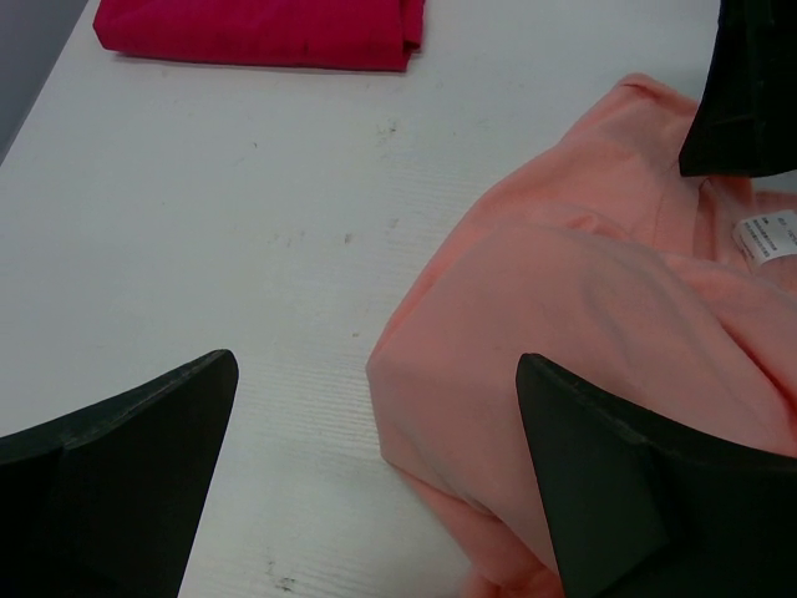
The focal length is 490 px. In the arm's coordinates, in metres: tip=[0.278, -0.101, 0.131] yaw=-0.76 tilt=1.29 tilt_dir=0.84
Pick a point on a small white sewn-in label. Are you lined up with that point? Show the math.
Small white sewn-in label: pixel (765, 237)
Where the gripper would land if lowered vertically: (393, 407)
Error right in the picture ≈ 0.178 m
Error up in the picture ≈ 0.080 m
Picture right, in the arm's axes = (cos(yaw), sin(yaw)) = (cos(-0.76), sin(-0.76)) = (0.725, -0.689)
Picture up, in the arm's axes = (-sin(yaw), cos(yaw)) = (0.689, 0.725)
Move = error right · picture right + error up · picture up = 0.178 · (0.725, -0.689) + 0.080 · (0.689, 0.725) = (0.184, -0.065) m
Goal = tip + move = (0.278, -0.101) + (0.184, -0.065) = (0.462, -0.166) m
Distance to move = √(0.184² + (-0.065)²) = 0.195 m
Lined up (within 0.02 m)? 0.195 ≥ 0.02, so no
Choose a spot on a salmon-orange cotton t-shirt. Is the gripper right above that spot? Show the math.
Salmon-orange cotton t-shirt: pixel (599, 262)
Where the gripper would land if lowered vertically: (393, 407)
Error right in the picture ≈ 0.086 m
Error up in the picture ≈ 0.053 m
Picture right, in the arm's axes = (cos(yaw), sin(yaw)) = (cos(-0.76), sin(-0.76)) = (0.725, -0.689)
Picture up, in the arm's axes = (-sin(yaw), cos(yaw)) = (0.689, 0.725)
Move = error right · picture right + error up · picture up = 0.086 · (0.725, -0.689) + 0.053 · (0.689, 0.725) = (0.099, -0.021) m
Goal = tip + move = (0.278, -0.101) + (0.099, -0.021) = (0.377, -0.122) m
Distance to move = √(0.099² + (-0.021)²) = 0.101 m
Lined up (within 0.02 m)? 0.101 ≥ 0.02, so no
